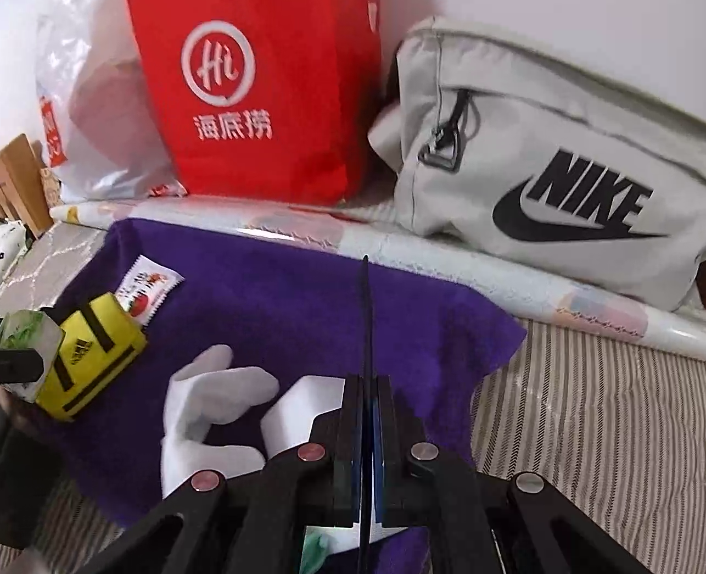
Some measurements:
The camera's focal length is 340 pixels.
the purple cloth at (304,309) to the point at (578,368) straight line: 204 millimeters
the grey Nike bag at (569,166) to the red paper bag at (262,89) straight line: 247 millimeters
the white glove at (211,413) to the rolled mat at (506,284) straight line: 196 millimeters
the yellow pouch at (96,358) to the striped bedsheet at (606,419) straight line: 369 millimeters
the point at (91,304) to the point at (534,315) straight line: 344 millimeters
